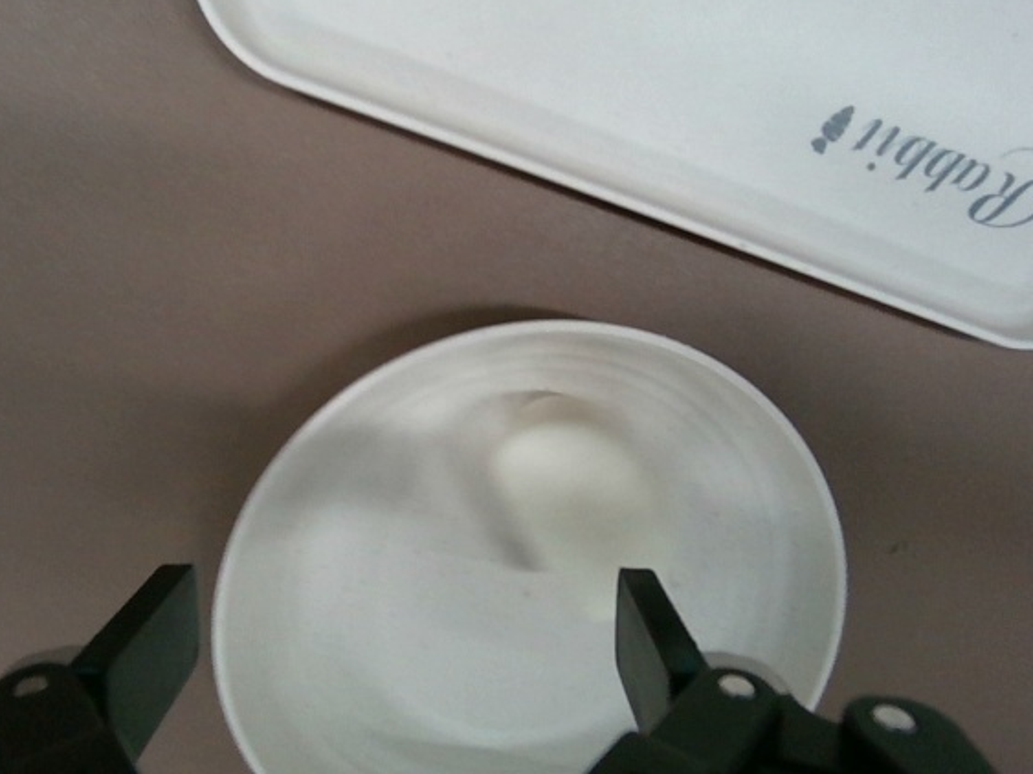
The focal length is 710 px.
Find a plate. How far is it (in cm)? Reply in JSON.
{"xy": [391, 635], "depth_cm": 23.4}
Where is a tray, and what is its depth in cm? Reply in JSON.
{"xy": [789, 77], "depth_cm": 20.6}
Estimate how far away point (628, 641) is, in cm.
13.8
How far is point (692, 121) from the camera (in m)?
0.207
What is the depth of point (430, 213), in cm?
21.3
